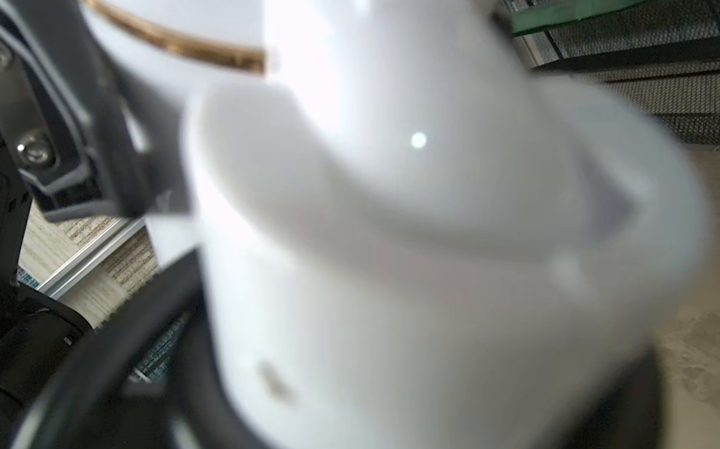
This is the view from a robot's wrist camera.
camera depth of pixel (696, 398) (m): 0.405
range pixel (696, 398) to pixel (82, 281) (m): 0.769
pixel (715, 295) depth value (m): 0.460
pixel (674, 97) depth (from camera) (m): 0.619
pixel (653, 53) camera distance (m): 0.604
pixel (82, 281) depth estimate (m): 0.632
